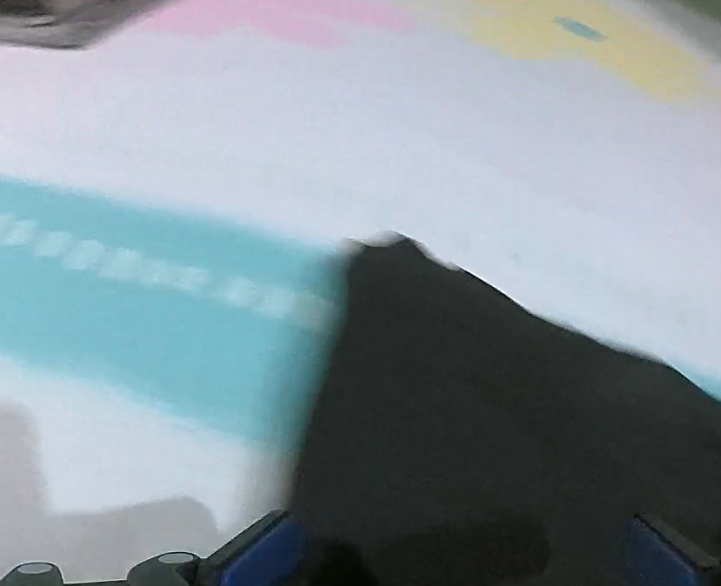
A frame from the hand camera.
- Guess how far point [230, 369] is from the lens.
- 26.4 centimeters
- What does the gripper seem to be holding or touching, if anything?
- Possibly a piece of dark cloth
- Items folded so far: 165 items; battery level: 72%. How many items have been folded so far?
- So far, 165 items have been folded.
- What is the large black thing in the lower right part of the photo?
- It looks like a piece of black cloth.
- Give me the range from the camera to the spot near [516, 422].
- 28.1 centimeters
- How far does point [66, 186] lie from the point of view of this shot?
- 30.6 centimeters
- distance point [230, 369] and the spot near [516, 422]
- 12.5 centimeters
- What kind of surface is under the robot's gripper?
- A white surface with colored printed patterns
